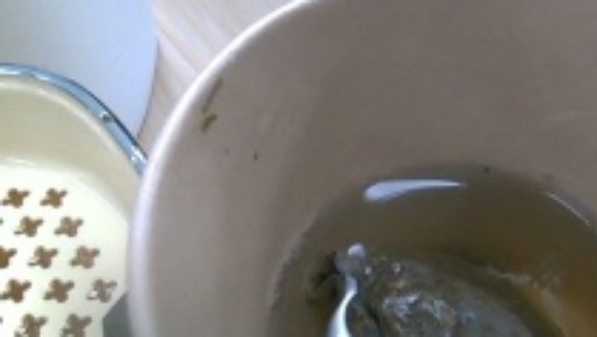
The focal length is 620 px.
<question>Please tell me the depth of point 32,7 as seen from the camera. A rough figure will do. Tell me briefly.</question>
<answer>Roughly 256 millimetres.</answer>
<question>What's the range from the camera to point 32,329? A rough figure will do. Tell me briefly.</question>
<answer>170 millimetres or so.</answer>
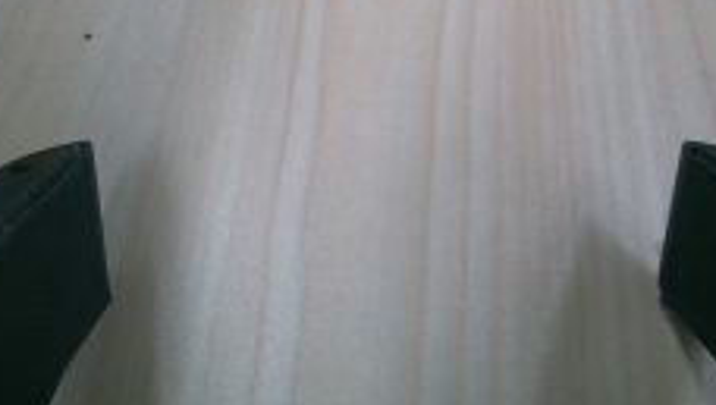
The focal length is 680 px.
<question>Please tell me the depth of point 252,133 as seen from the camera. A rough figure will do. Tell me briefly.</question>
<answer>Roughly 112 millimetres.</answer>
<question>What's the range from the camera to point 277,180? A rough figure will do. Tell me briefly.</question>
<answer>109 millimetres or so.</answer>
